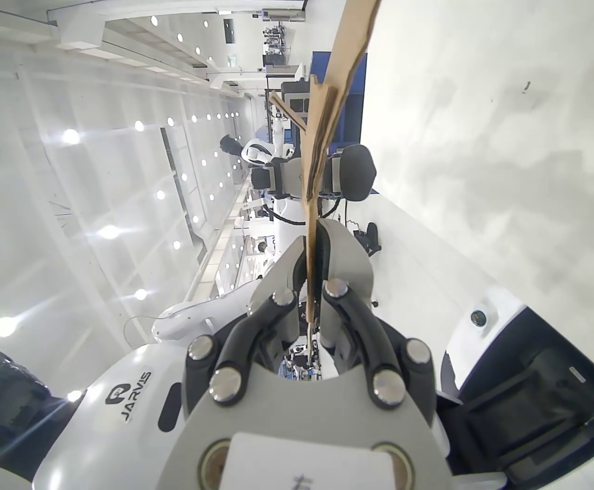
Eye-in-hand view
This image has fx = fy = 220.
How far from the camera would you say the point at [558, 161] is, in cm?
It's roughly 19 centimeters from the lens.
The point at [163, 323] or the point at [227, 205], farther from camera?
The point at [227, 205] is further.
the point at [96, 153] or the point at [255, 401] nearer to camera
The point at [255, 401], it seems.
